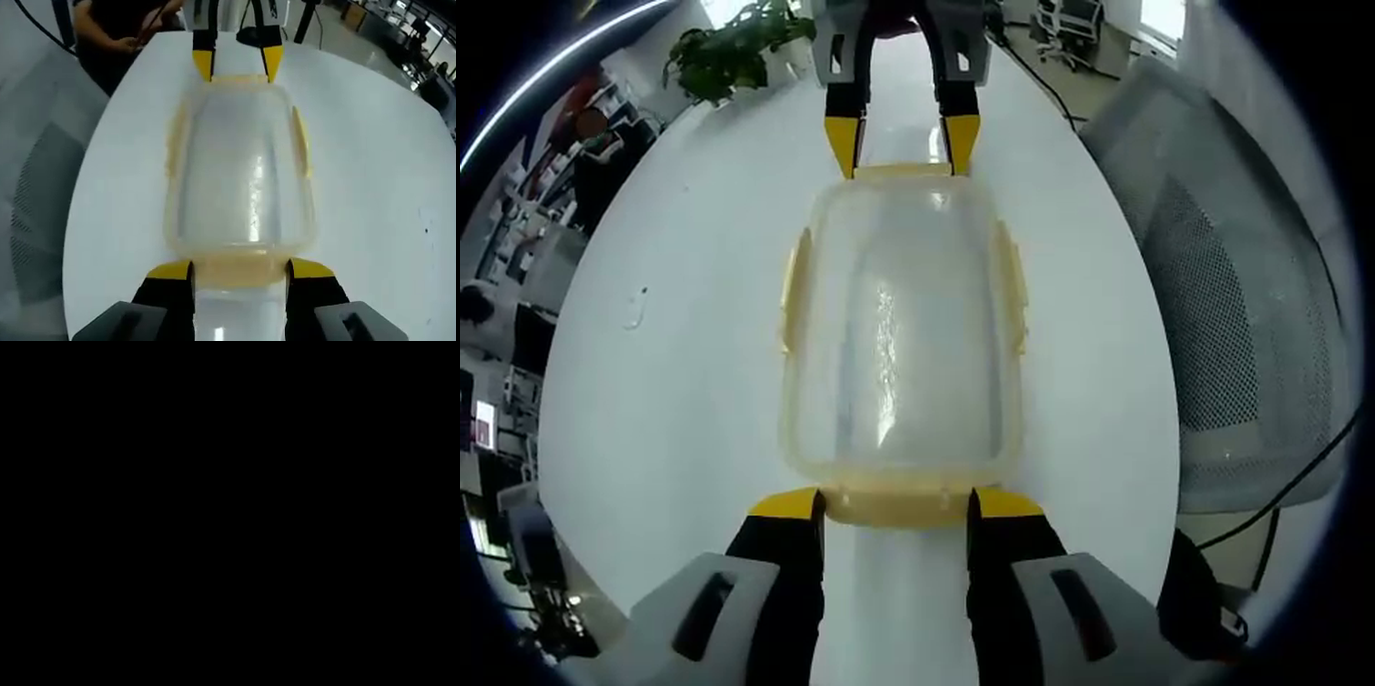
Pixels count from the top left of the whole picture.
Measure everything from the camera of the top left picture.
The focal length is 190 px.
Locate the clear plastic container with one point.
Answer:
(240, 168)

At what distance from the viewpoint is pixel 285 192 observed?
21.4cm

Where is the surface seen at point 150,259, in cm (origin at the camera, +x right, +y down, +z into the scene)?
(-8.3, 9.5, 17.8)

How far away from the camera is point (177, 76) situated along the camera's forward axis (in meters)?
0.303

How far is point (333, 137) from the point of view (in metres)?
0.271

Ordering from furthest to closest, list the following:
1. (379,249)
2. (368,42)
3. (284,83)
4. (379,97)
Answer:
(368,42) → (379,97) → (284,83) → (379,249)

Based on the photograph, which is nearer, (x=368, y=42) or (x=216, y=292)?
(x=216, y=292)

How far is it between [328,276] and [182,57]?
0.408 m

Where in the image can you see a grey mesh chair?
[27,209]

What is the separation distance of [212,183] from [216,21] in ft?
0.569

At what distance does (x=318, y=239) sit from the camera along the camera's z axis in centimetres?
20.0

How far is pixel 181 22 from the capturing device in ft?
2.208

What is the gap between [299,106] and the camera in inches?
11.59

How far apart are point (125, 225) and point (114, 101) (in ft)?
0.682

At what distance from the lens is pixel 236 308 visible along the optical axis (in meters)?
0.162

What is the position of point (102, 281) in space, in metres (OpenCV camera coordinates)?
(-0.145, 0.126, 0.158)

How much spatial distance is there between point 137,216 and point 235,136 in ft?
0.476

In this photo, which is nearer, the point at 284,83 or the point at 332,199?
the point at 332,199

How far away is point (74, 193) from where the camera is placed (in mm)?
198

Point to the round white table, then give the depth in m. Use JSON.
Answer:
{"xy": [381, 191], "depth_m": 0.236}
